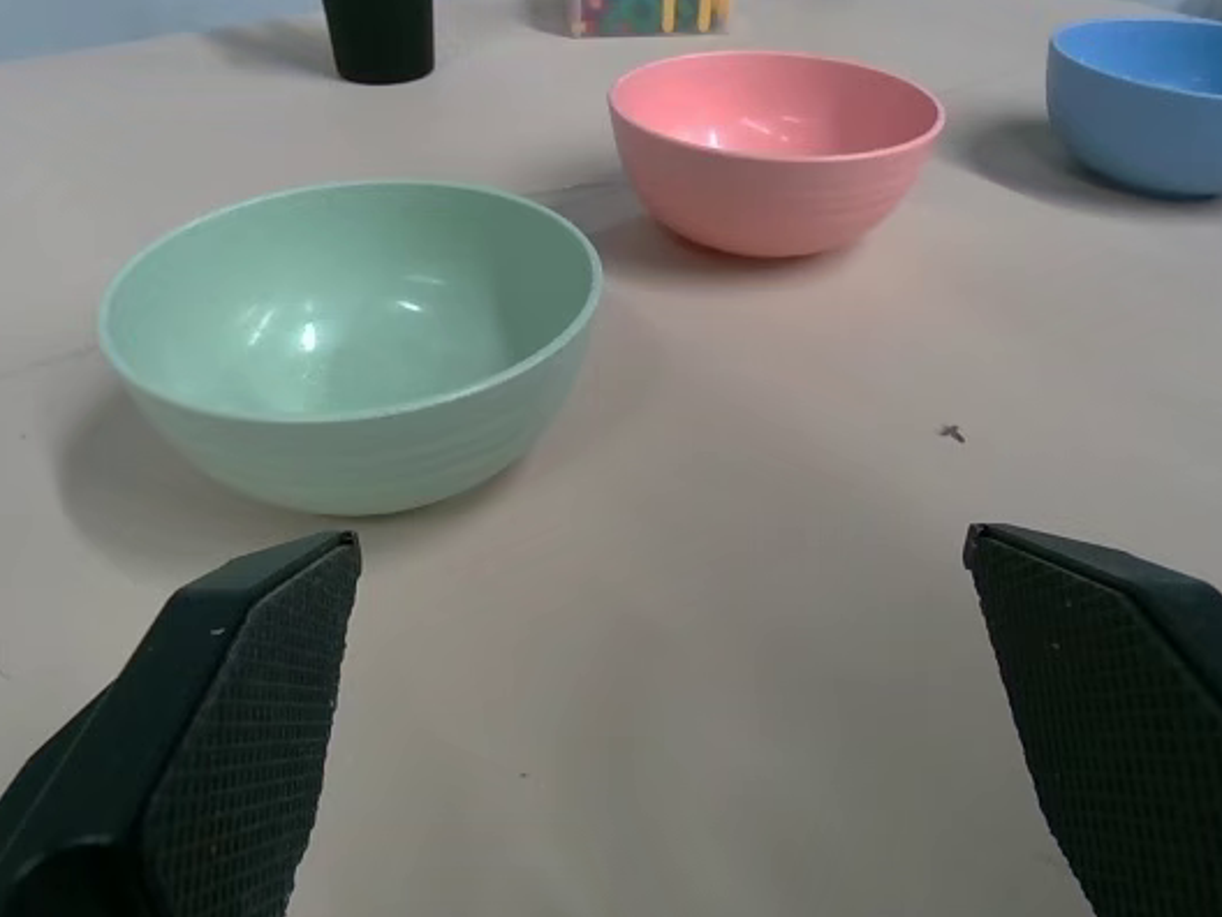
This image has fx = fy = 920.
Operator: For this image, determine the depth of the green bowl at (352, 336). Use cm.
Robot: Roughly 29.5cm
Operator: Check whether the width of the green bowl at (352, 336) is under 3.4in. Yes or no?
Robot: No
